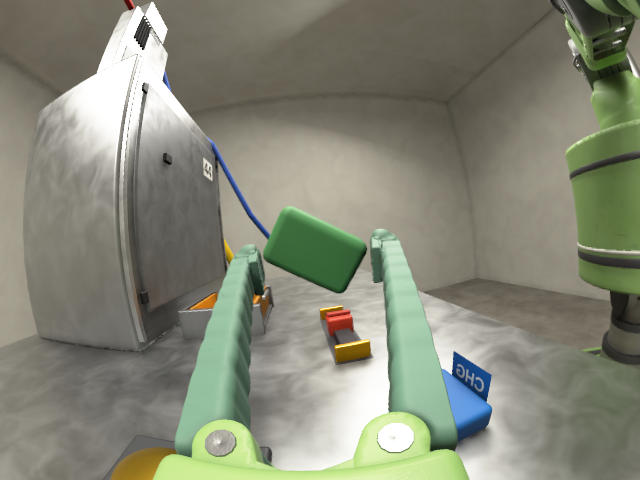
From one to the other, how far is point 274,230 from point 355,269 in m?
0.079

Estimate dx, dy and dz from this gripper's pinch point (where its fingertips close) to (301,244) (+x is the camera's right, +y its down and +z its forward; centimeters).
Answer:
(-1.2, -1.3, -2.5)

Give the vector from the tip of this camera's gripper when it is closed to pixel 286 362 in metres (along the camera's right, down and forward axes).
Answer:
(-0.039, 0.138, 0.048)

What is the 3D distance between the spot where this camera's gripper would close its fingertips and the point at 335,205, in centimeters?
313.1

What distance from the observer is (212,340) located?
98mm

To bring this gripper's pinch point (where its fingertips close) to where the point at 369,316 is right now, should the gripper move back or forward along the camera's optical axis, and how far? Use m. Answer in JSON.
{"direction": "forward", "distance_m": 0.186}

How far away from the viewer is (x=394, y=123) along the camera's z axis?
11.264 feet

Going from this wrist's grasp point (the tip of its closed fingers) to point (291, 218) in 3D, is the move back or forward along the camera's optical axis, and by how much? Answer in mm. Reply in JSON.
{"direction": "back", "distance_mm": 30}

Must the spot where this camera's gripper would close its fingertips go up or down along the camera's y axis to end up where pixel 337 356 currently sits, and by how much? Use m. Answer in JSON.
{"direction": "down", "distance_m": 0.121}

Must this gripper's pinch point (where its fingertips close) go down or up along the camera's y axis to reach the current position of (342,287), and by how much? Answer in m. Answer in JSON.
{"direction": "down", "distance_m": 0.026}

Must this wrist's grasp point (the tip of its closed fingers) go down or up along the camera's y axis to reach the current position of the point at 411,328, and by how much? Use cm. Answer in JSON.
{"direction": "down", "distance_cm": 1.9}

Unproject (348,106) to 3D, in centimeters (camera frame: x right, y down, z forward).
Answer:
(44.0, -206.1, 335.8)

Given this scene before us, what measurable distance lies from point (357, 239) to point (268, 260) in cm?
8.1

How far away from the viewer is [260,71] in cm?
250.4

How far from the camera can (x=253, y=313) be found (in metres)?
0.383

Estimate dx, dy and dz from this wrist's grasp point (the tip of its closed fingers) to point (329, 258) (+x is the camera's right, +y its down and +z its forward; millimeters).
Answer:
(12, -1, -22)

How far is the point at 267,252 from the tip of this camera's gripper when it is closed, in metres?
0.049

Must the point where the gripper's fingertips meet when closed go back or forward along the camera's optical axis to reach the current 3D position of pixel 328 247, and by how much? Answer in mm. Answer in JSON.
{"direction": "back", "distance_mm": 24}

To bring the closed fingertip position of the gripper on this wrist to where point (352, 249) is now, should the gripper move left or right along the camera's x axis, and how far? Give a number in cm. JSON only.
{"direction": "right", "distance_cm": 3.2}

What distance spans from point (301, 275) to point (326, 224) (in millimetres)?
50
